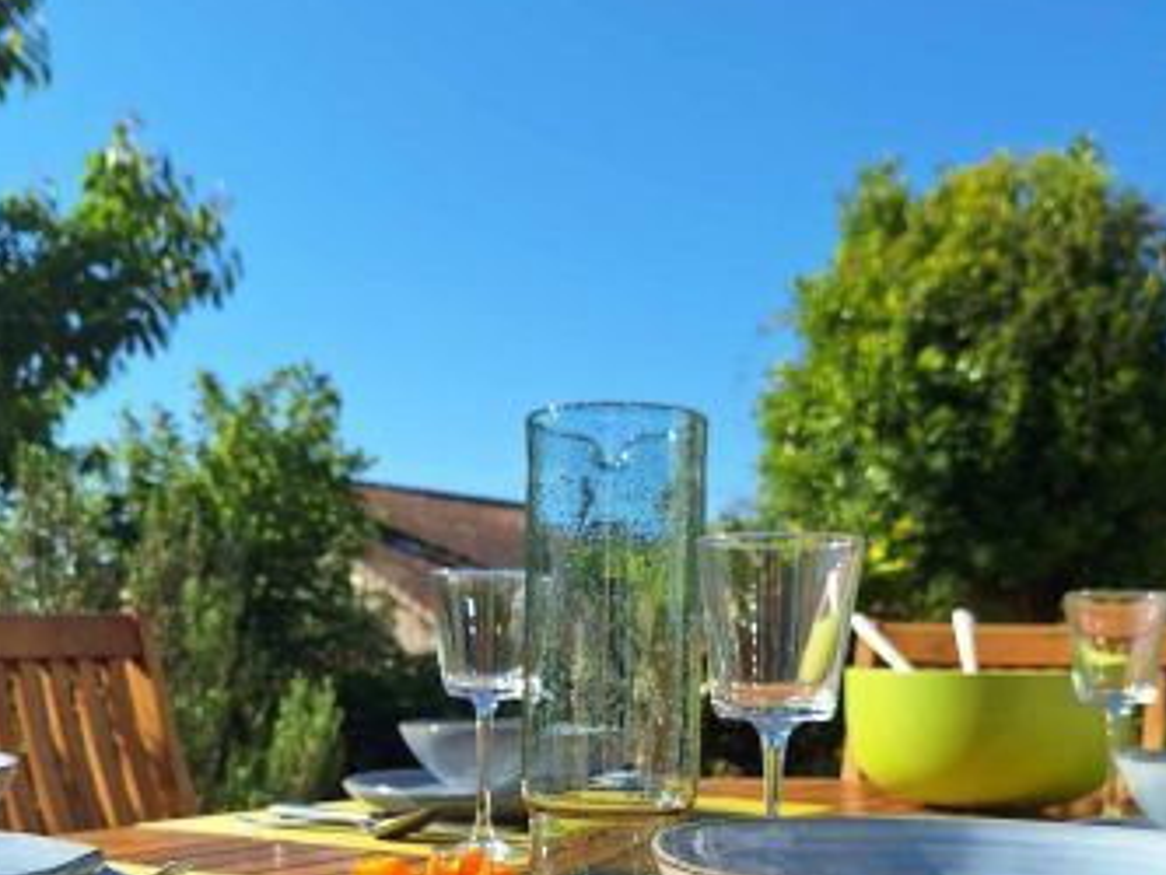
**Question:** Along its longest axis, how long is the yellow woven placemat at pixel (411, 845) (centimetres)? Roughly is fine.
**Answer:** 48 cm

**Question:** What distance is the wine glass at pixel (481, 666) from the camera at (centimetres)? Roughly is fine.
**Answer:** 132 cm

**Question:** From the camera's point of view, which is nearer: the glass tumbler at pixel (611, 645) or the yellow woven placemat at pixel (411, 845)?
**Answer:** the glass tumbler

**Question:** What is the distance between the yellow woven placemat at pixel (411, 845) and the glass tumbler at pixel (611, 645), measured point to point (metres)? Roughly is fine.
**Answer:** 0.31 m

